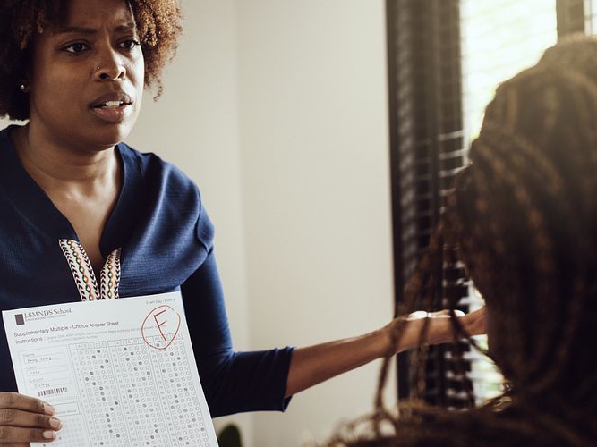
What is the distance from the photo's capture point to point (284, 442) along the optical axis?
9.82 ft

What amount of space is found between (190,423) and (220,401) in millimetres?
284

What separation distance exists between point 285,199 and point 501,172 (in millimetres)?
2335

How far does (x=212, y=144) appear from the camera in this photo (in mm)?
3059

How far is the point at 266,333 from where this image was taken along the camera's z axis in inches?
120

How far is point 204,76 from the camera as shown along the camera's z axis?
3.05 meters

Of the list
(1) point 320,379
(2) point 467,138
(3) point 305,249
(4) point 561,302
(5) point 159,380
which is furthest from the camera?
(3) point 305,249

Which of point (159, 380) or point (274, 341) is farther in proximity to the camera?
point (274, 341)

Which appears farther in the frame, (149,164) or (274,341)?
(274,341)

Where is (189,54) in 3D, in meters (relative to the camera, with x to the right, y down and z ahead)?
(-0.40, -0.62, 3.00)

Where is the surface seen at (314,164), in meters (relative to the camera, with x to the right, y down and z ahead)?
(0.05, -0.20, 2.79)

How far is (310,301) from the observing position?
9.26ft

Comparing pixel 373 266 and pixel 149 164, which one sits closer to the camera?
pixel 149 164

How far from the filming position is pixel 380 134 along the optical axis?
8.30 feet

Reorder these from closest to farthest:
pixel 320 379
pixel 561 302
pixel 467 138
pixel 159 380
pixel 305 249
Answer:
pixel 561 302 < pixel 159 380 < pixel 320 379 < pixel 467 138 < pixel 305 249

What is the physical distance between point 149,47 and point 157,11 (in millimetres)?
96

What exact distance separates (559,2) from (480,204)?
1.54 meters

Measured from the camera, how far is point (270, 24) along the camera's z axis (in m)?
2.98

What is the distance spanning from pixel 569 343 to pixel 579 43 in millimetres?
232

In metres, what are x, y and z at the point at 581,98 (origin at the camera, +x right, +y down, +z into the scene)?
(0.20, -0.09, 0.61)

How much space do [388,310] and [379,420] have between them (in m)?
1.91

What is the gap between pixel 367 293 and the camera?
260 centimetres

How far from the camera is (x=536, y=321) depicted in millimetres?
611
